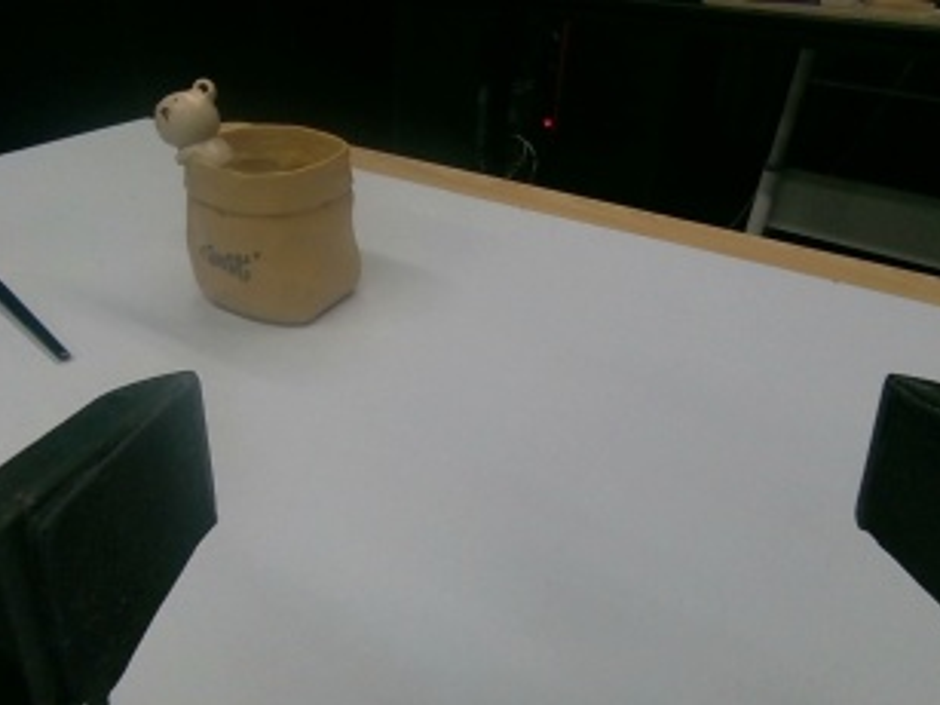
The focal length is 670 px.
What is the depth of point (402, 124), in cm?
153.0
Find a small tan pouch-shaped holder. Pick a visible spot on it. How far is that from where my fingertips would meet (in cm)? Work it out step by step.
Where the fingertips would meet: pixel (526, 406), depth ≈ 11.2 cm
Small tan pouch-shaped holder: pixel (270, 203), depth ≈ 28.9 cm
Ahead = object depth − fingertip depth = 28.9 − 11.2 = 17.7 cm
Right of the fingertips ≈ -9.7 cm
Down from the fingertips ≈ -7.8 cm
Distance = √(ahead² + right² + down²) = √(17.7² + (-9.7)² + (-7.8)²) = 21.6 cm
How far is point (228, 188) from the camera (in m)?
0.288
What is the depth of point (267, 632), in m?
0.190
